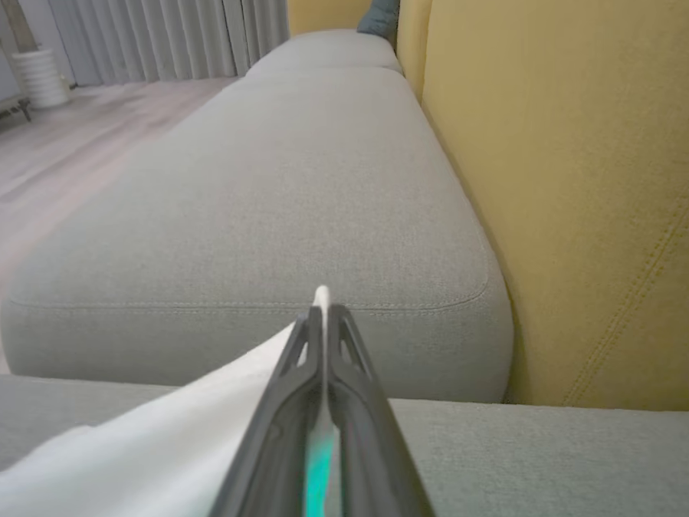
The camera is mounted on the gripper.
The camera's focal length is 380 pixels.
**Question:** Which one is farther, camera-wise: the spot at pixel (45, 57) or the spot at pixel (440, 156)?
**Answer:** spot at pixel (45, 57)

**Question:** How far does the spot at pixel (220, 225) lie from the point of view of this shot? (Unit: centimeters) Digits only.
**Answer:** 40.9

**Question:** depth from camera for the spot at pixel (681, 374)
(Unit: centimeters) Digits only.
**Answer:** 27.5

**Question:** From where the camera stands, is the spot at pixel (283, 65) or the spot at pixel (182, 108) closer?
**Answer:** spot at pixel (283, 65)

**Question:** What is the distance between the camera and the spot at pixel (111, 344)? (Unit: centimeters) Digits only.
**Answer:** 34.8

